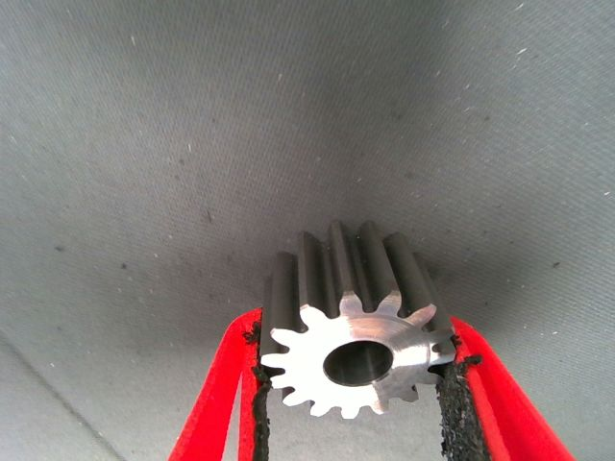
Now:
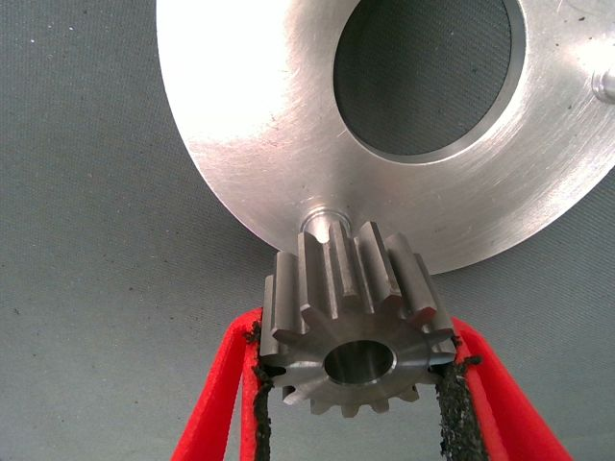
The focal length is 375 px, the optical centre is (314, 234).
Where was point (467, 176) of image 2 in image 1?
out of view
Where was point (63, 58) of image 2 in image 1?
out of view
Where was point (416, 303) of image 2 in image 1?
on the gripper
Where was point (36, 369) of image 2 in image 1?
[207, 324]
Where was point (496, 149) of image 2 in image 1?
out of view
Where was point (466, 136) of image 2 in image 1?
out of view
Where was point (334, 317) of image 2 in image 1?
moved
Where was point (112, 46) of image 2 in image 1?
out of view
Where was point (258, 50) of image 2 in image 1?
out of view
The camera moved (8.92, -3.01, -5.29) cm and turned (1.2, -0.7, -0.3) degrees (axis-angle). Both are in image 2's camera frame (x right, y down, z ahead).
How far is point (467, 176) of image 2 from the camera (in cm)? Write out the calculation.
Match in image 1: out of view, so can't triangulate
Estimated depth ≈ 11.6 cm
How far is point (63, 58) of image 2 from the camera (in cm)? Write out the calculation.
Match in image 1: out of view, so can't triangulate
Estimated depth ≈ 9.6 cm
